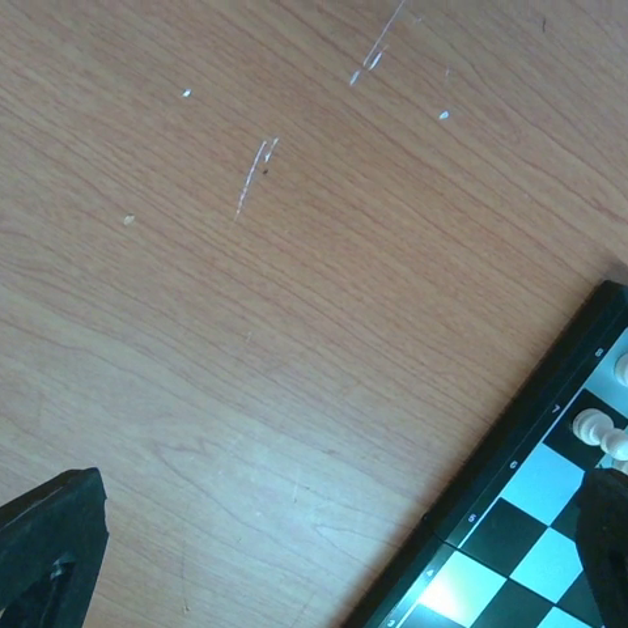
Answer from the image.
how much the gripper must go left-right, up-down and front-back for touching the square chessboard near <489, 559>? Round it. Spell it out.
right by seven centimetres, down by fourteen centimetres and forward by ten centimetres
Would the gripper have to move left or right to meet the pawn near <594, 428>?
right
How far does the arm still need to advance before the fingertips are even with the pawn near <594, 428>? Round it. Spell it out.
eleven centimetres
